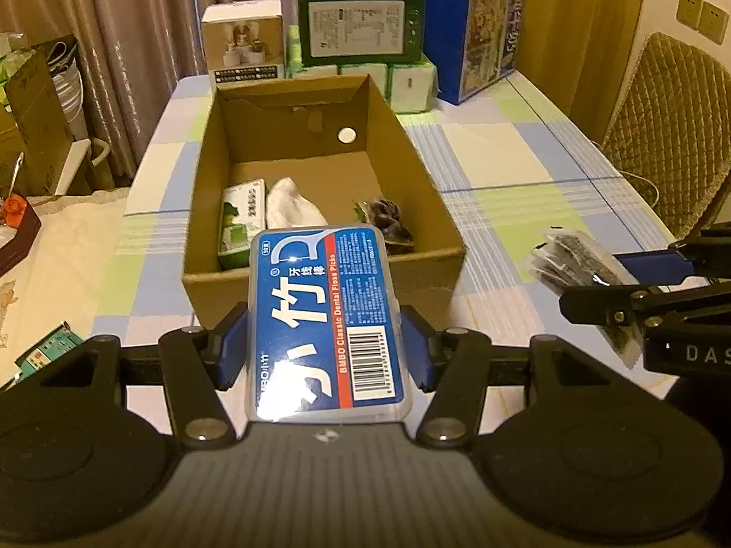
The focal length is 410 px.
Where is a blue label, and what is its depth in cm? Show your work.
Position in the image: (326, 348)
Opposite edges: (255, 328), (389, 309)
Apparent size = sqrt((389 - 255)^2 + (328 - 309)^2) = 135 px
Actual size ≈ 4.6 cm
Depth = focal length * actual size / apparent size = 410 * 4.6 / 135 = 14.0 cm
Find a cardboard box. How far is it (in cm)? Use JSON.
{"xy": [357, 13], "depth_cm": 58.3}
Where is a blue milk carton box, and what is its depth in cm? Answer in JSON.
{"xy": [472, 13], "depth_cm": 61.8}
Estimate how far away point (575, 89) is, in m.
0.980
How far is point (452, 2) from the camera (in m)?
0.615
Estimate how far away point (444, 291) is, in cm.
32.2
